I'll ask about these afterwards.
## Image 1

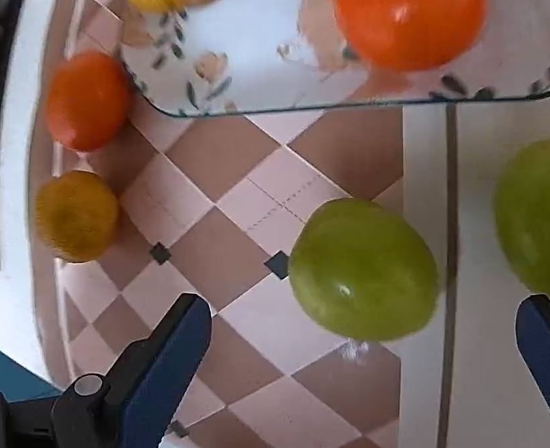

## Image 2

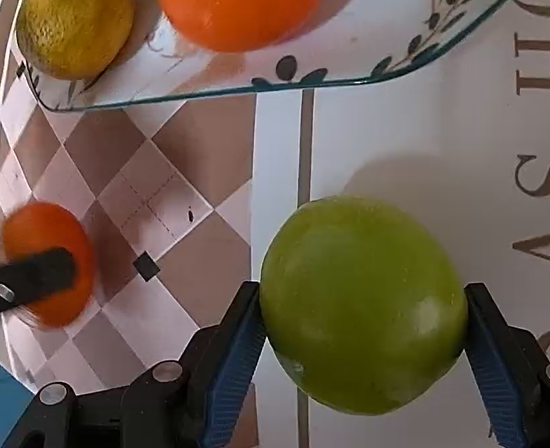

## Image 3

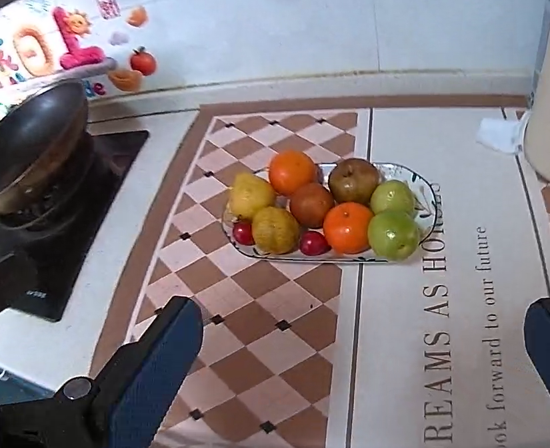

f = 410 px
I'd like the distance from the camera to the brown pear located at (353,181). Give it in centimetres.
49.2 cm
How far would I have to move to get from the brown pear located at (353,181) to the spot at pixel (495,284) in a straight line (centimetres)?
21.3 cm
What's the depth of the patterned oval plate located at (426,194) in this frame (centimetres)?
50.0 cm
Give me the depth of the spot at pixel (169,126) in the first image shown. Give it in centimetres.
24.1 cm
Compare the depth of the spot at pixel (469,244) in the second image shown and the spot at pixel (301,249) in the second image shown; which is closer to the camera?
the spot at pixel (301,249) in the second image shown
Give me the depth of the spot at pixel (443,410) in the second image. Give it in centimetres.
13.1 cm
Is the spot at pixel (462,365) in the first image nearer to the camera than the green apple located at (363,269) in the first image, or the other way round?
the green apple located at (363,269) in the first image
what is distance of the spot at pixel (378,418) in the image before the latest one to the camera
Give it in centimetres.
14.4 cm
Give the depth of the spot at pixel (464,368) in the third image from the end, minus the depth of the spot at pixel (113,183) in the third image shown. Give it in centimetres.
-53.0 cm
